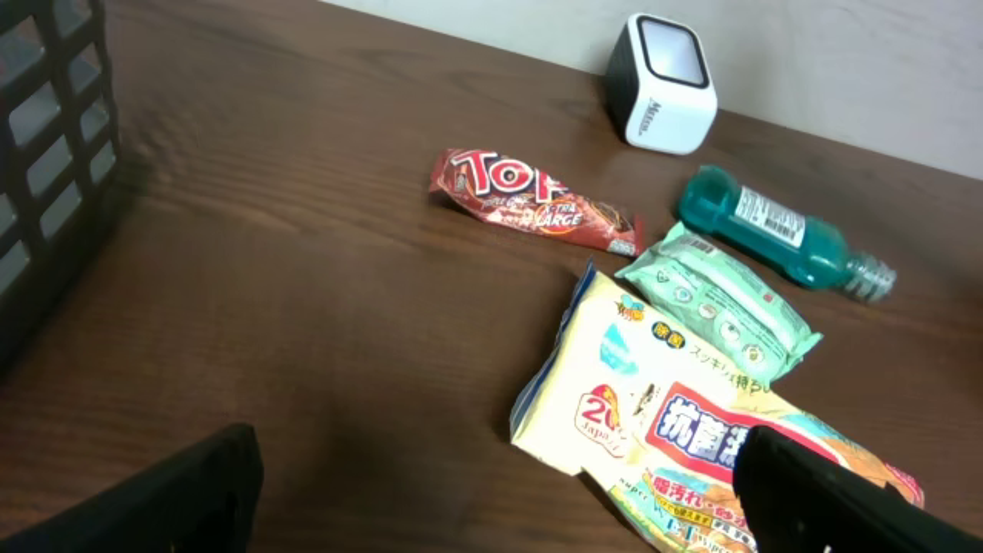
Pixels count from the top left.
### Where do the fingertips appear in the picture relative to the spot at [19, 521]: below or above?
In the picture, the fingertips are above the spot at [19, 521].

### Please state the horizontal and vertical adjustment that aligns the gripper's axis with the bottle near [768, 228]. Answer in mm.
You'd move 219 mm right and 67 mm down.

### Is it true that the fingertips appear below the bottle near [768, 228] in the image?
Yes.

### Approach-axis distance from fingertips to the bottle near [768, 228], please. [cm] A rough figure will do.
30 cm forward.

